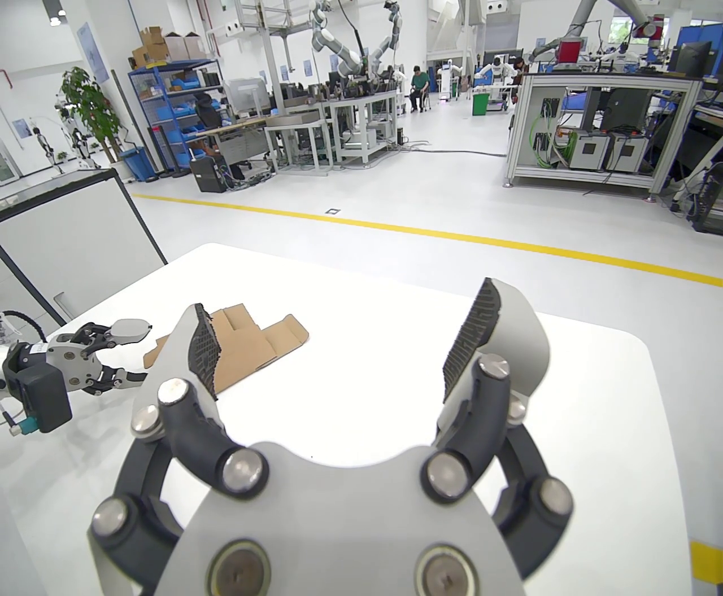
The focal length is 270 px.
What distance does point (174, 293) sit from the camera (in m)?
0.621

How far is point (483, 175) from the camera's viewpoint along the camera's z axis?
2.856 meters

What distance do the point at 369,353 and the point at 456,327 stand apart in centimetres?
14.5

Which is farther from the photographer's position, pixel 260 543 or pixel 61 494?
pixel 61 494

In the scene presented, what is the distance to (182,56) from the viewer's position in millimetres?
3983

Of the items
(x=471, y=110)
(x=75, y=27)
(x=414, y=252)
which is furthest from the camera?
(x=471, y=110)

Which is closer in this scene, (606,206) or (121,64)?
(606,206)

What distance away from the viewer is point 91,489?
0.302m

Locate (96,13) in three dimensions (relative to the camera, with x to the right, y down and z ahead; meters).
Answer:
(-3.334, -3.728, 3.165)

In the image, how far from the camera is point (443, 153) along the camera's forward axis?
3.706 m

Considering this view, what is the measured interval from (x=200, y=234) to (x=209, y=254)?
210.5cm

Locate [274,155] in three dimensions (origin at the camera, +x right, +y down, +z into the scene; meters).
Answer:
(-1.031, -1.904, 3.799)

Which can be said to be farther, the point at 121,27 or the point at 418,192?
the point at 121,27

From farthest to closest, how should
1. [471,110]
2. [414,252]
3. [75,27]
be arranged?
[471,110] > [75,27] > [414,252]

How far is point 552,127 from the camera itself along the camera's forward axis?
2184 millimetres

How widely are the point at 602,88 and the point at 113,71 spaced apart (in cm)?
588.2

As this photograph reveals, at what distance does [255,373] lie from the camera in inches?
16.09

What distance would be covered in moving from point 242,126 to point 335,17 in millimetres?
1734

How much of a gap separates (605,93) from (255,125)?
3.857 meters

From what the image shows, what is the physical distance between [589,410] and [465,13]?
7669mm

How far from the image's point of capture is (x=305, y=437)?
32.2cm

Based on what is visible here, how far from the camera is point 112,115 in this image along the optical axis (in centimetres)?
385.9

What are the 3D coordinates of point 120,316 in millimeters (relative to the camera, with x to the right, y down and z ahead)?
(-484, 54, 573)
